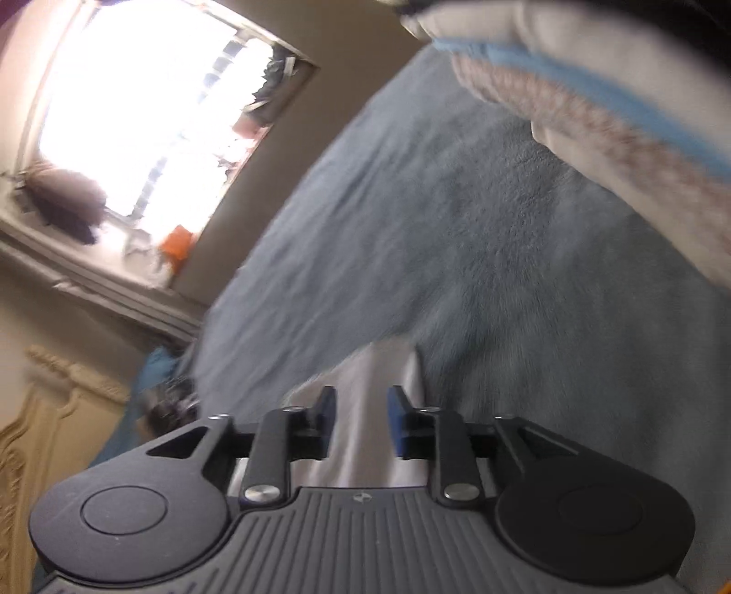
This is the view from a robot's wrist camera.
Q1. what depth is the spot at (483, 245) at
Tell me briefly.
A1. The distance between the lens and the spot at (483, 245) is 254 millimetres.

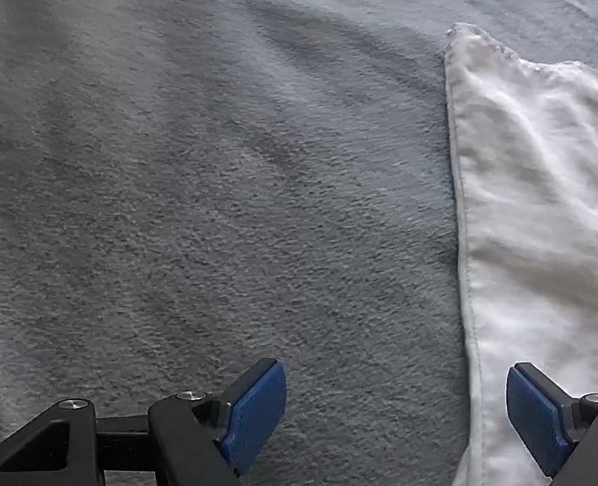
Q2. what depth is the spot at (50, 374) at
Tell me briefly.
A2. The distance between the lens and the spot at (50, 374) is 149 millimetres.

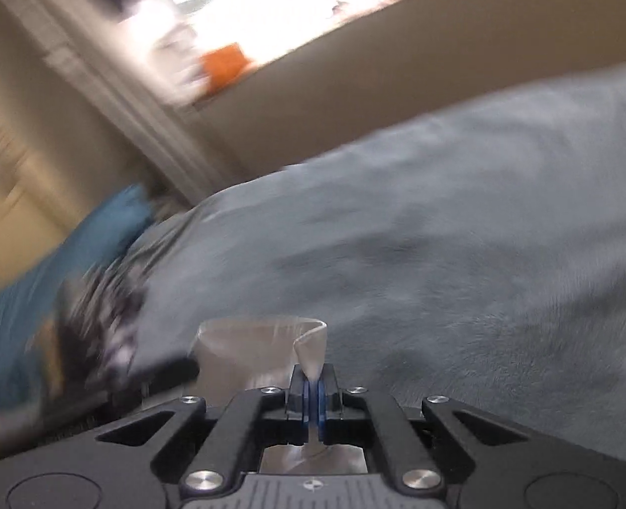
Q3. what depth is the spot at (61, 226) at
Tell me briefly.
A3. The distance between the lens and the spot at (61, 226) is 1223 millimetres.

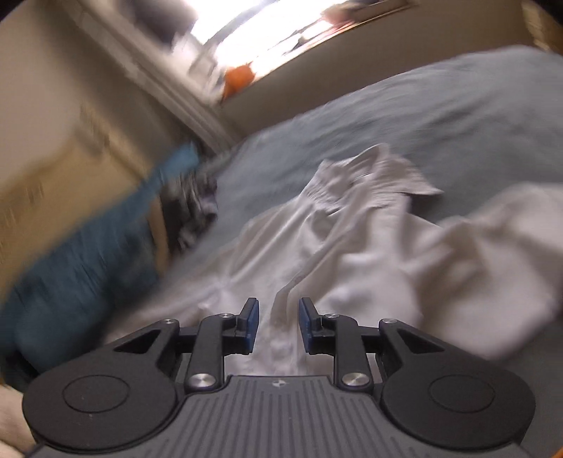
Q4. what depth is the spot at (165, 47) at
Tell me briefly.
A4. The distance between the lens and the spot at (165, 47) is 1388 millimetres.

